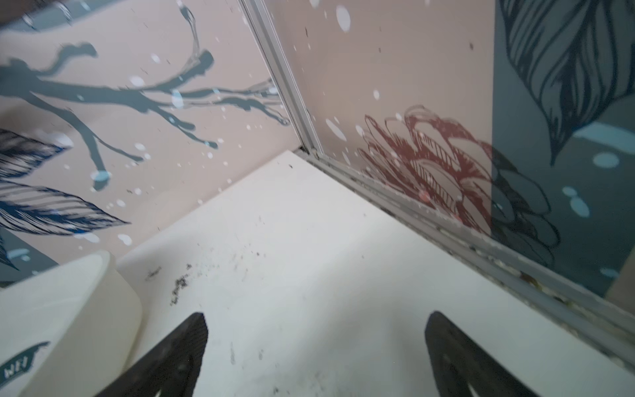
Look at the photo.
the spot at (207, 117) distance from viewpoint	474 mm
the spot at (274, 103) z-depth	520 mm
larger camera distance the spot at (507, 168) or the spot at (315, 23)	The spot at (315, 23)
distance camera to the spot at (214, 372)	211 mm
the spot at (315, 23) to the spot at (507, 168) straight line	273 mm
